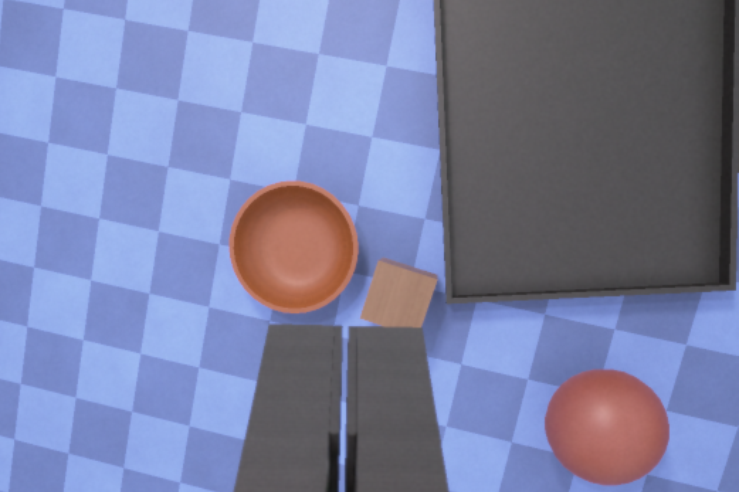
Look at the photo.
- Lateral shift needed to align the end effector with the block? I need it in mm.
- Right: 29 millimeters.
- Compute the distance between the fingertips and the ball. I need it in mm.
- 295 millimeters.
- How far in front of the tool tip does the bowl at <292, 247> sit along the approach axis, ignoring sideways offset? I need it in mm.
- 304 millimeters.
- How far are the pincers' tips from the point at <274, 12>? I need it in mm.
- 370 millimeters.
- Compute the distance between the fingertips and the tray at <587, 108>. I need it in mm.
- 349 millimeters.
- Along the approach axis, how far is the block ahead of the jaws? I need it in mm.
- 256 millimeters.
